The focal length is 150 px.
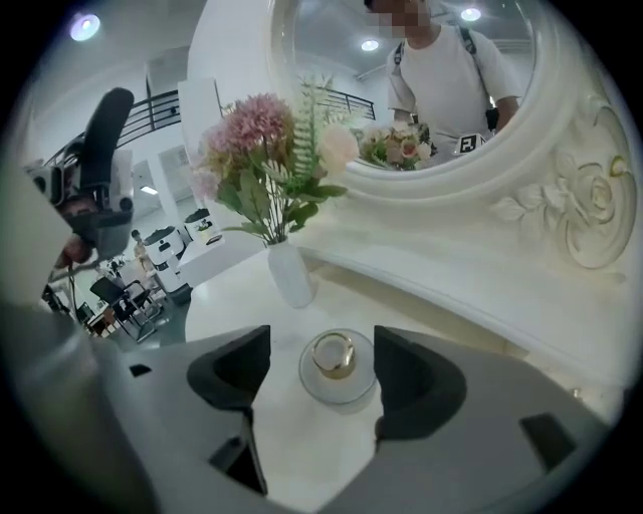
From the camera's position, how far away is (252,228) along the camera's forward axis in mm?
201

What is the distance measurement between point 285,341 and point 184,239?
104.07 inches

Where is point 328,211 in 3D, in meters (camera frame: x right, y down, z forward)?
(0.017, -0.103, 0.343)

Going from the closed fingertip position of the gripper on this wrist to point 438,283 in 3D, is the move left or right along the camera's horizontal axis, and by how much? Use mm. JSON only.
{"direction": "right", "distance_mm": 118}

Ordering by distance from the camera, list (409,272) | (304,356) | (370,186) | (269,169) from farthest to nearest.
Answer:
(370,186) > (304,356) > (409,272) > (269,169)

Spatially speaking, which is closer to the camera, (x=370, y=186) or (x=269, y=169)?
(x=269, y=169)

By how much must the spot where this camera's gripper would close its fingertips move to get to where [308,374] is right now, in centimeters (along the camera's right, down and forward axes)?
(-0.8, 9.5, 5.1)

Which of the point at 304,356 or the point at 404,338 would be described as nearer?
the point at 404,338

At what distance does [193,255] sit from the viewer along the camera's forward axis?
84.0 cm

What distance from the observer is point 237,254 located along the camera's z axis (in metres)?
0.948

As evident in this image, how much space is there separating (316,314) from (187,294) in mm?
1999

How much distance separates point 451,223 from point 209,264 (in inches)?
44.39

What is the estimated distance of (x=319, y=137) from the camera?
0.103 metres

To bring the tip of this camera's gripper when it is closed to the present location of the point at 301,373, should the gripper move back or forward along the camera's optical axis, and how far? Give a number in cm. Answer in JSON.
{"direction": "forward", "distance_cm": 5.4}

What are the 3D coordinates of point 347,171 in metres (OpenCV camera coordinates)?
(0.044, -0.143, 0.234)

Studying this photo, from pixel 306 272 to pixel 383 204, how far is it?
16.4cm

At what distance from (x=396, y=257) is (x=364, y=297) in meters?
0.100

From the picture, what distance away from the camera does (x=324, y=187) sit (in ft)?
0.558

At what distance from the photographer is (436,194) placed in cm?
15.1

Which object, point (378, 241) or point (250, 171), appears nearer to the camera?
point (250, 171)

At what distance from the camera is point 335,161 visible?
0.112 meters

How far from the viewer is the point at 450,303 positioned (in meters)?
0.101

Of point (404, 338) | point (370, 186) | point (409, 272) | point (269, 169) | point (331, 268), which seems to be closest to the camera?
point (404, 338)

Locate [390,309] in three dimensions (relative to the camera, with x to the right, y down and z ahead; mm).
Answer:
(104, 82, 209)

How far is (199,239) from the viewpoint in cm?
125.2

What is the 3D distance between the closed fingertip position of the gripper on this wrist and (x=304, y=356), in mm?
112

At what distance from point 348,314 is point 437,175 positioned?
226mm
